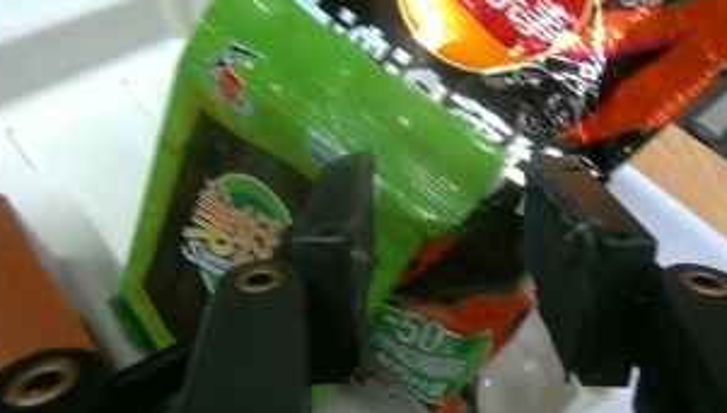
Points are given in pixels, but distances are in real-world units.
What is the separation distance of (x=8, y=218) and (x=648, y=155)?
0.36 meters

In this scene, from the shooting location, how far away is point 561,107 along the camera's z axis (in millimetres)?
150

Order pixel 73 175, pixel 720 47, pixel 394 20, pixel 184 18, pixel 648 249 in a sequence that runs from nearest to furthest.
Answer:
pixel 648 249 → pixel 720 47 → pixel 394 20 → pixel 73 175 → pixel 184 18

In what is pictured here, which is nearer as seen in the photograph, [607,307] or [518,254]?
[607,307]

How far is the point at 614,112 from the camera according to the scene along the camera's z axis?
143mm

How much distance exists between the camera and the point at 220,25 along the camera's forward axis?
15.4 cm

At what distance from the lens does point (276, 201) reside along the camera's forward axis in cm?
15.9

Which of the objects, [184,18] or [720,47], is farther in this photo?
[184,18]

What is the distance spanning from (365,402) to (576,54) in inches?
6.32

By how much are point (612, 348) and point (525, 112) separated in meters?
0.09

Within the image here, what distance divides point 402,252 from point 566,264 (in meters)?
0.06

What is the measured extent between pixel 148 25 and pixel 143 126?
0.07 metres

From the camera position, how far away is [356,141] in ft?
0.47

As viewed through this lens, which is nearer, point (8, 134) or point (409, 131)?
point (409, 131)

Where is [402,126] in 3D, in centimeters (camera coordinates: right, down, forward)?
(1.1, -2.2, 14.3)

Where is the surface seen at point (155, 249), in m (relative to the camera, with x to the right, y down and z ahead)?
(-0.073, 0.015, 0.193)

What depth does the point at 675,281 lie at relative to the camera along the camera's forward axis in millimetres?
65

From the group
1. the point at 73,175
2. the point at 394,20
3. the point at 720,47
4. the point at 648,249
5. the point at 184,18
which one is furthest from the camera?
the point at 184,18

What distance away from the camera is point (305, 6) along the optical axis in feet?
0.56

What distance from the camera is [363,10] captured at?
0.527 ft

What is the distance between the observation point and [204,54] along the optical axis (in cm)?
15.4

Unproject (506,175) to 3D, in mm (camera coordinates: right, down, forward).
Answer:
(41, -9, 147)

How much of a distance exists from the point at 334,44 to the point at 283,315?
0.344ft
